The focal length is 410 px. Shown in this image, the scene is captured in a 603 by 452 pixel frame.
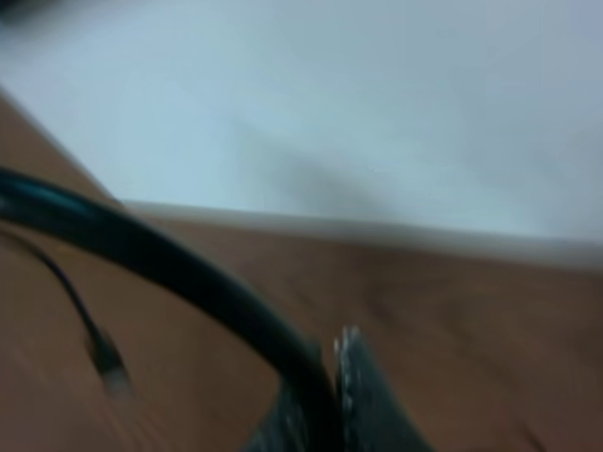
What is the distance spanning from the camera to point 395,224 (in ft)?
1.68

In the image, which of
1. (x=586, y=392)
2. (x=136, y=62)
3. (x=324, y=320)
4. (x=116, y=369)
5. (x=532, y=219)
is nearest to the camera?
(x=586, y=392)

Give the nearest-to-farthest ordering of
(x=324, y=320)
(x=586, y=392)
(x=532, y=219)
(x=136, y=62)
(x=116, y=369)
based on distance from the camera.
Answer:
(x=586, y=392) → (x=532, y=219) → (x=324, y=320) → (x=136, y=62) → (x=116, y=369)

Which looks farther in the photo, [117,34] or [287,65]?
[117,34]

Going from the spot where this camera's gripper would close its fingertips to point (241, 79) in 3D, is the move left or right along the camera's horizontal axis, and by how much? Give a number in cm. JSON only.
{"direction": "left", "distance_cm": 6.9}

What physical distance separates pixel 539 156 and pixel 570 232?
10.1 cm

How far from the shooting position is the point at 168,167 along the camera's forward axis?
0.70m

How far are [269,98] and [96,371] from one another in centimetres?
45.3

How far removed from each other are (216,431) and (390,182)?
32.8cm

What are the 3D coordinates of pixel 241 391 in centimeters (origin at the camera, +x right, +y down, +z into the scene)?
(-6.6, 18.4, 45.7)

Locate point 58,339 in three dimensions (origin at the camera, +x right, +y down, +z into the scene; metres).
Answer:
(-0.398, 0.187, 0.685)

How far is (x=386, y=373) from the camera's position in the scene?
39.5cm

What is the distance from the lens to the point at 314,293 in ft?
1.66

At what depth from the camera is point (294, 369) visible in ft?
0.24

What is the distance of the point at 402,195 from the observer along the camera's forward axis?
461mm

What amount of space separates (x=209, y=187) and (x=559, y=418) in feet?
1.86

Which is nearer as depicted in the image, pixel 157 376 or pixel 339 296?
pixel 339 296

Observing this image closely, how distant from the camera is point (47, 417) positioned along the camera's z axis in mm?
570

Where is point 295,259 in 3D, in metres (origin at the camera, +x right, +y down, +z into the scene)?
(-0.007, 0.046, 0.561)

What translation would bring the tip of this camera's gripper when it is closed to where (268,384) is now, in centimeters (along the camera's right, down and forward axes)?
(-4.0, 13.9, 35.2)

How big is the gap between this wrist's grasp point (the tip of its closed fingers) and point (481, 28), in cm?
28.7

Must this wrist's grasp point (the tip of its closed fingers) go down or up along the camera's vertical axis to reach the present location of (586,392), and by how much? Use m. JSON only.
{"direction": "down", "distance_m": 0.097}

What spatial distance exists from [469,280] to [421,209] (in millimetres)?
96

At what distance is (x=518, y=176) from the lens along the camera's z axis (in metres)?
0.36

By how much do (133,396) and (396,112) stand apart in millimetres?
465

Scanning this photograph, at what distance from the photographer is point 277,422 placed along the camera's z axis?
0.06m

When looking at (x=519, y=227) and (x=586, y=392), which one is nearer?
(x=586, y=392)
